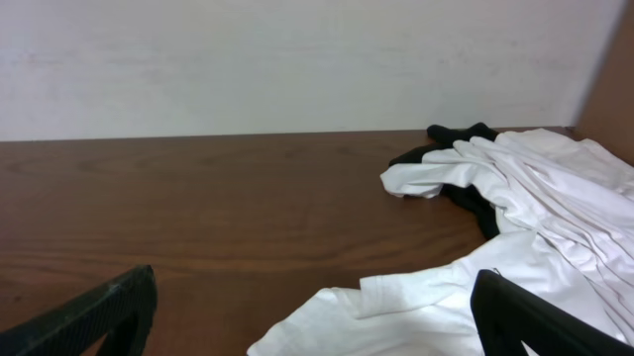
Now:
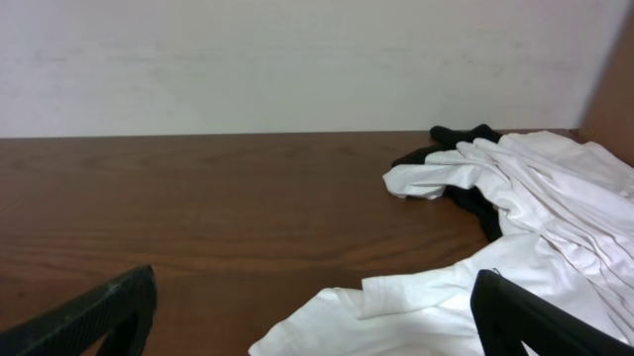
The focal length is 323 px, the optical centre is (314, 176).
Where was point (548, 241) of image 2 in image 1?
[545, 239]
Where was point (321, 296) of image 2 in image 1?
[319, 296]
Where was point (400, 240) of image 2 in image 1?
[398, 239]
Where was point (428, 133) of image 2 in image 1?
[425, 131]
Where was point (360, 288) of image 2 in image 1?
[358, 287]
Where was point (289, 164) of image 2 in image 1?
[287, 165]
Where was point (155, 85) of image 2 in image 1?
[151, 87]
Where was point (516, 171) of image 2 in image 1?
[513, 169]
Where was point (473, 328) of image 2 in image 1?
[471, 327]
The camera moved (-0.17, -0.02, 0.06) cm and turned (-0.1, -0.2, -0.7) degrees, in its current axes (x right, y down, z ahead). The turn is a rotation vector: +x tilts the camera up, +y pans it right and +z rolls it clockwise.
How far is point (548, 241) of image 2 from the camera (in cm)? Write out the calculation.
Match in image 1: (545, 239)
Lens distortion: small
With the camera's turn undone = (545, 239) rotated by (0.1, 0.2, 0.7) degrees = (546, 241)
Disparity in x = 546 − 548 = -2 px, too small to triangulate
Estimated depth ≈ 32.4 cm
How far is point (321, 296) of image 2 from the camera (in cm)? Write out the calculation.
Match in image 1: (319, 296)
Lens distortion: small
With the camera's turn undone = (319, 296) rotated by (0.1, 0.2, 0.7) degrees = (319, 295)
Disparity in x = 319 − 321 = -2 px, too small to triangulate
Estimated depth ≈ 28.4 cm
